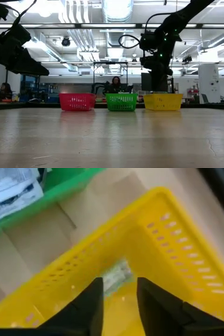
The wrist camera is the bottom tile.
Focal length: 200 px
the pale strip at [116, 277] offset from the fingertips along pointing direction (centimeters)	6
